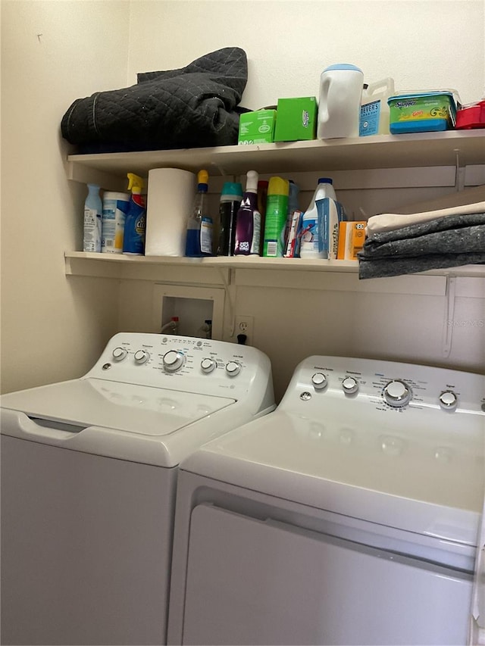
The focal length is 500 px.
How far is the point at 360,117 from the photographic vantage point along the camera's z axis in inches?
50.8

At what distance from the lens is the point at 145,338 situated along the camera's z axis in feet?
5.25

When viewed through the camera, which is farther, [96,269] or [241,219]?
[96,269]

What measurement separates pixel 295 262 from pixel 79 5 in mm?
1081

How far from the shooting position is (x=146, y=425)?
1106 millimetres

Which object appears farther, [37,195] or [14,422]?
[37,195]

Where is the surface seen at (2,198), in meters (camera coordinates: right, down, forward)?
(-0.65, -0.34, 1.37)

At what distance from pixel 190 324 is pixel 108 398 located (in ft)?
1.84

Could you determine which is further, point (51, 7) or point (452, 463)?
point (51, 7)

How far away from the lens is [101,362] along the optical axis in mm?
1598

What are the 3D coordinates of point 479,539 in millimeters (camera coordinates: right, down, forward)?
(343, 314, 730)

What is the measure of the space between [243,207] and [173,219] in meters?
0.23

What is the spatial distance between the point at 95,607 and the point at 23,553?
0.21m

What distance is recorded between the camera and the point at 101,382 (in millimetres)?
1524

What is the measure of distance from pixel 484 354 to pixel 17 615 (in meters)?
1.34

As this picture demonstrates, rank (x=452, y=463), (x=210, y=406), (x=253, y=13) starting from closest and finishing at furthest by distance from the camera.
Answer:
(x=452, y=463) → (x=210, y=406) → (x=253, y=13)

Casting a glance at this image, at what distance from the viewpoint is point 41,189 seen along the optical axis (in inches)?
58.8

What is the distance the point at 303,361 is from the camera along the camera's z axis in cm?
145

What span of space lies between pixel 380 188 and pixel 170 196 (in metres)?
0.63

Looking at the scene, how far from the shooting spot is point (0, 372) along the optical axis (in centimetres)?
141

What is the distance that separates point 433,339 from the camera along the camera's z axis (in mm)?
1473

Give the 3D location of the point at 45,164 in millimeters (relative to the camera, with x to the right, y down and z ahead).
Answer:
(-586, -472, 1503)

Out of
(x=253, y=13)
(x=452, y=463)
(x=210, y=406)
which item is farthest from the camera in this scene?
(x=253, y=13)
